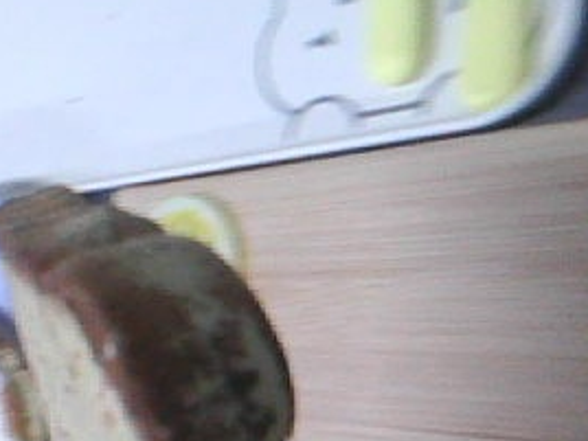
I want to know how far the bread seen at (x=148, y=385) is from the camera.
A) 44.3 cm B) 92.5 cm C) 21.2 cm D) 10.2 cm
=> D
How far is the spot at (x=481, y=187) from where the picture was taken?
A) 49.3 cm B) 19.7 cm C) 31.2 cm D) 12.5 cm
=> C
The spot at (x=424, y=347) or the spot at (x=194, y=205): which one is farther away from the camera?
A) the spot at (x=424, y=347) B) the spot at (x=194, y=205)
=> B
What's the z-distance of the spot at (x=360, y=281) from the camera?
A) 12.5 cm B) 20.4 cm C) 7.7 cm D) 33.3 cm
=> D
